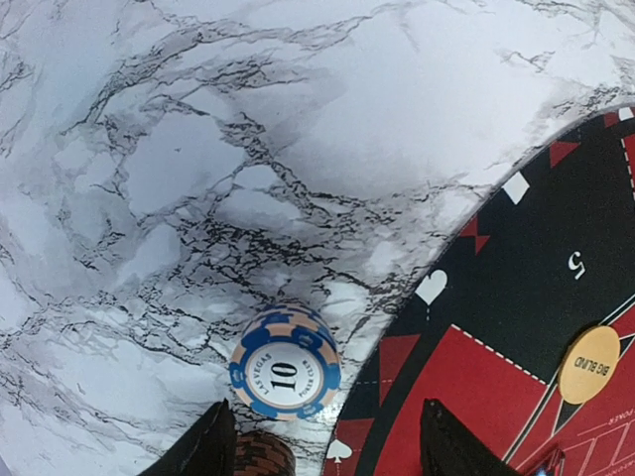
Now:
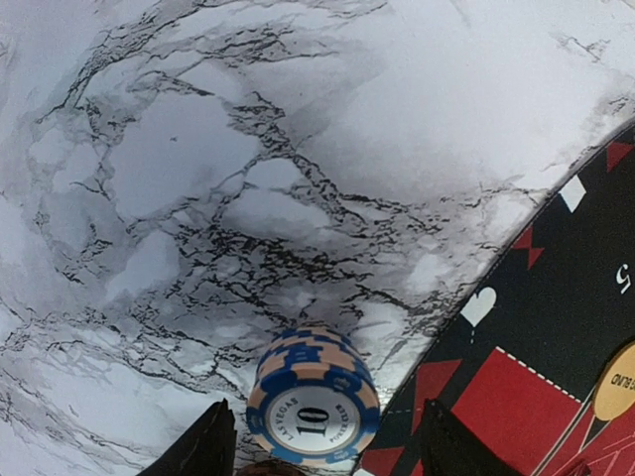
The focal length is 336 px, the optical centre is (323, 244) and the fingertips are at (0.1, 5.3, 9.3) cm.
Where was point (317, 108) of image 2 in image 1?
[290, 124]
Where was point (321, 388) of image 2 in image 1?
[289, 344]
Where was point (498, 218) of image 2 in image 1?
[445, 210]
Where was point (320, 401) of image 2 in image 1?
[290, 356]
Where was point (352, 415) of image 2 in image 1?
[316, 370]
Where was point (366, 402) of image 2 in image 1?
[327, 358]
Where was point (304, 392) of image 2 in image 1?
[276, 348]
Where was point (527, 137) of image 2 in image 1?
[470, 141]
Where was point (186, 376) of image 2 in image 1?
[182, 349]
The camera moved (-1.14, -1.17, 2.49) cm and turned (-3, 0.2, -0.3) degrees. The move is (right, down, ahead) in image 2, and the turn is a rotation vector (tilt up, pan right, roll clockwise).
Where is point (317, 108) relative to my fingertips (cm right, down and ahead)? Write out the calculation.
In image 1: (290, 124)
Lens distortion: small
Corrected for the turn = (290, 124) rotated by (3, -0.2, 0.3) degrees = (289, 104)
Shift in x = 289 - 317 = -28 px
Pixels from centre = 289 - 323 = -34 px
Depth = (focal length * move right - pixels from centre * move ahead) / shift = (336 * (-1.14) - (-34) * 2.49) / (-28) = (-383.04 - (-84.66)) / (-28) = -298.38 / (-28) = 10.7 cm
Right of the camera ~ -0.2 cm
Down from the camera ~ -4.6 cm
From the fingertips = (right, down, depth) - fingertips = (-0.2, -4.6, 10.7) - (0.1, 5.3, 9.3) = (-0.3, -9.9, 1.4) cm
Between the fingers? no
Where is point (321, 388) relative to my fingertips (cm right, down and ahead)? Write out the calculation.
In image 1: (289, 344)
Lens distortion: too large to triangulate
Estimated depth ~ 8.7 cm
Right of the camera ~ -0.1 cm
Down from the camera ~ 4.0 cm
From the fingertips = (right, down, depth) - fingertips = (-0.1, 4.0, 8.7) - (0.1, 5.3, 9.3) = (-0.2, -1.3, -0.6) cm
Between the fingers? maybe
